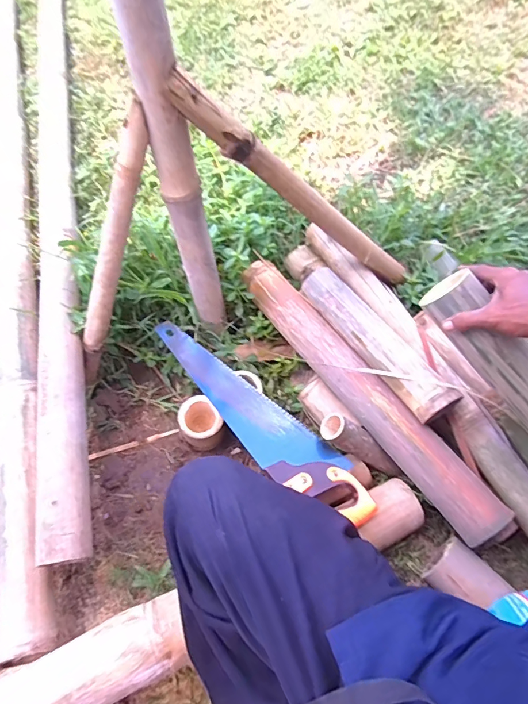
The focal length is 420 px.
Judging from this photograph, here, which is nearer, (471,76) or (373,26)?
(471,76)

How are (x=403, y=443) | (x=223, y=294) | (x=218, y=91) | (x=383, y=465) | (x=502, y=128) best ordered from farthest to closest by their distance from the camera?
(x=218, y=91) → (x=502, y=128) → (x=223, y=294) → (x=383, y=465) → (x=403, y=443)

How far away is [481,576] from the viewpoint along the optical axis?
24.90 inches

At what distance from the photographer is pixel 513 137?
1.091 metres

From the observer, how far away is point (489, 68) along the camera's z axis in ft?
4.149

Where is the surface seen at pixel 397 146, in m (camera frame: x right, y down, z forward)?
(0.353, -0.542, 1.110)

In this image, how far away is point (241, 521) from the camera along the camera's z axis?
49.1cm

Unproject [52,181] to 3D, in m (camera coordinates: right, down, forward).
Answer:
(-0.486, -0.393, 0.965)

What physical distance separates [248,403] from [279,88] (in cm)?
98.4

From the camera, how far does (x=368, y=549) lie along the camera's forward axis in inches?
19.68

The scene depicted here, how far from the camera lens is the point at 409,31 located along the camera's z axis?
1350mm

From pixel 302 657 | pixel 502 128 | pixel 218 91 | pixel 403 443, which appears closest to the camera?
pixel 302 657

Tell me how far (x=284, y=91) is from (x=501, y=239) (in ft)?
2.464

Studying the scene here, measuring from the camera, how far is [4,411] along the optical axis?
0.710 metres

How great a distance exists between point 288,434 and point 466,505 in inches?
11.44

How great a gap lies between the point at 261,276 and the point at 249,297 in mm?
48

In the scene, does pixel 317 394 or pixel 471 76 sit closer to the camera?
pixel 317 394

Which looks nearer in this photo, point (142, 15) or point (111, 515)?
point (142, 15)

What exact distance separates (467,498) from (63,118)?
4.078ft

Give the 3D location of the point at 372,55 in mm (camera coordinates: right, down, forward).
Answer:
(339, -924, 1308)

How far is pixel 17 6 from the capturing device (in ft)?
4.658

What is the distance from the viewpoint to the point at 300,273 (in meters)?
0.888

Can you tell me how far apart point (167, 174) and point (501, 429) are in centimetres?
64.2
